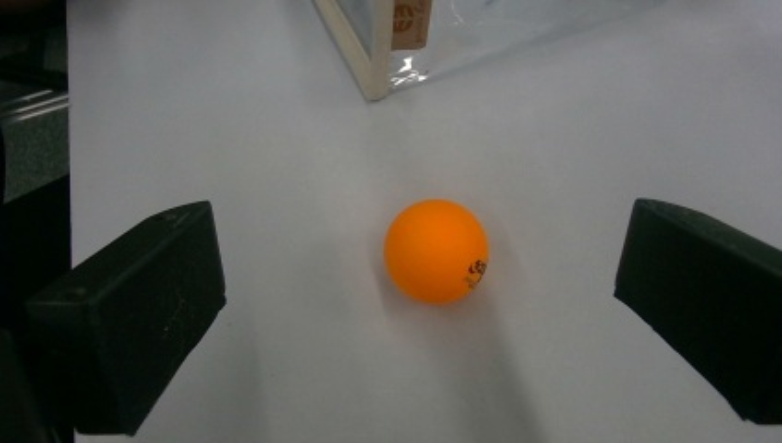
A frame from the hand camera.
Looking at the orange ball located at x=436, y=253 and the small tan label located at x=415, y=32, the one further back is the small tan label.
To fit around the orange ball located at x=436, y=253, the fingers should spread 3.7 centimetres.
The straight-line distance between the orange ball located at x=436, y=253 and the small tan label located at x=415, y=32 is 10.6 centimetres.
